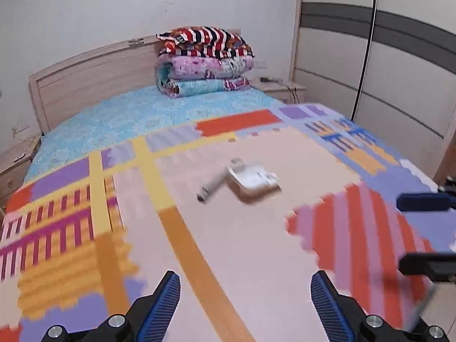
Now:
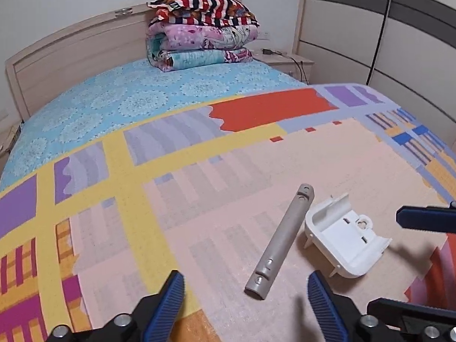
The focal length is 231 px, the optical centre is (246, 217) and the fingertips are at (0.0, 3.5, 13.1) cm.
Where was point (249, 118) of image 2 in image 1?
[218, 130]
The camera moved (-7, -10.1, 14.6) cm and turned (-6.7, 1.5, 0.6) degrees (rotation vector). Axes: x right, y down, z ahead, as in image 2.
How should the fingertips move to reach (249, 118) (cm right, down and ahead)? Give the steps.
In image 1: (218, 130)
Lens distortion: too large to triangulate
Depth by eye ≈ 24.8 cm
Right of the camera ≈ 0.4 cm
Down from the camera ≈ -11.3 cm
From the fingertips = (right, down, depth) − fingertips = (0.4, -11.3, 24.8) − (0.0, 3.5, 13.1) = (0.4, -14.8, 11.7) cm
Would the fingertips close on that exact spot? no
